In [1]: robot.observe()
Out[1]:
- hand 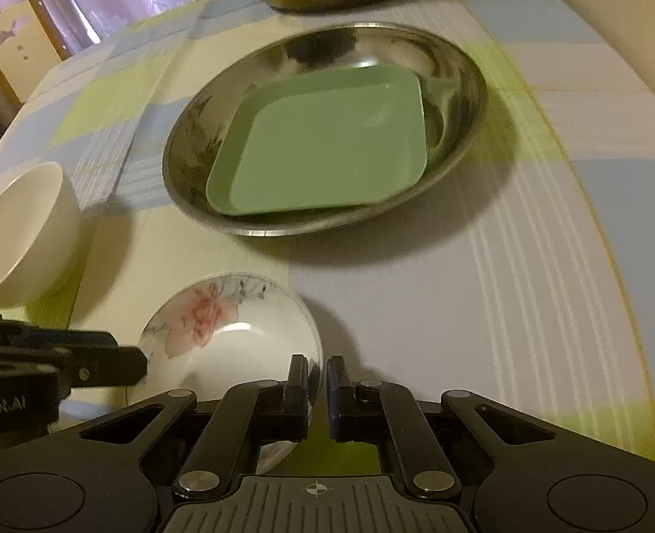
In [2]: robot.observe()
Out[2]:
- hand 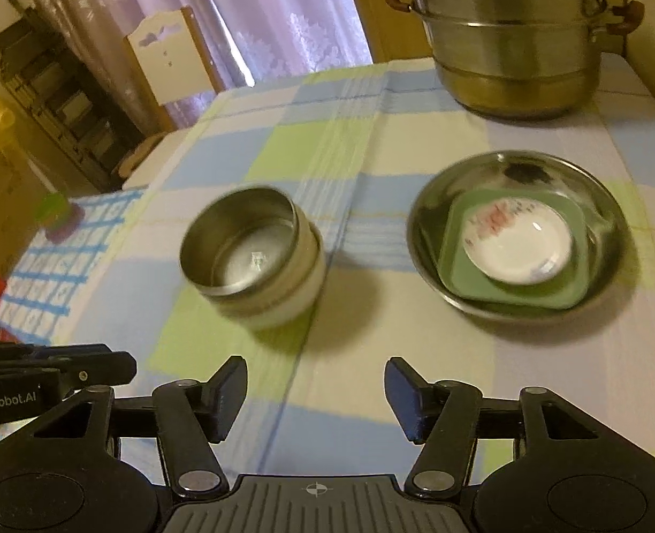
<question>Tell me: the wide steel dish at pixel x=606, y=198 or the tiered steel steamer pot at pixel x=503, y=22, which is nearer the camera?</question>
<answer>the wide steel dish</answer>
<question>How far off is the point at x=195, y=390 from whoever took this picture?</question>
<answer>9.3 cm</answer>
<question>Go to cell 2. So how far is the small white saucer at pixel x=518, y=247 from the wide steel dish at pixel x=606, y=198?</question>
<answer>10.6 cm</answer>
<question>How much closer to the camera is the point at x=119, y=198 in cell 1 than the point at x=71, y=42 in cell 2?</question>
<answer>140.8 cm</answer>
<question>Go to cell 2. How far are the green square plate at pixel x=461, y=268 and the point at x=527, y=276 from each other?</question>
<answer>6.5 cm</answer>
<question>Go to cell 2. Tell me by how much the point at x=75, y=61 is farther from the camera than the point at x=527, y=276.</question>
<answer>148.2 cm</answer>
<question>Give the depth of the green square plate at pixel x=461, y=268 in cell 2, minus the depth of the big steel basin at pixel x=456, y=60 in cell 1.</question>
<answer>13.6 cm</answer>
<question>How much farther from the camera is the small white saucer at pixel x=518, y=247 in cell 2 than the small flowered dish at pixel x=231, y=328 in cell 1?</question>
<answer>17.2 cm</answer>
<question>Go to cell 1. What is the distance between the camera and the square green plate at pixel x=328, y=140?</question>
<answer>26.0 cm</answer>
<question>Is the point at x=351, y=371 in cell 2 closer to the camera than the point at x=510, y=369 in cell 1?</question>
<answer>no</answer>
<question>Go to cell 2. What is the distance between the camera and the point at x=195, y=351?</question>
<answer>40.0 cm</answer>
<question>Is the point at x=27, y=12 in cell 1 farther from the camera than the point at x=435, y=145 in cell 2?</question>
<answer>yes</answer>
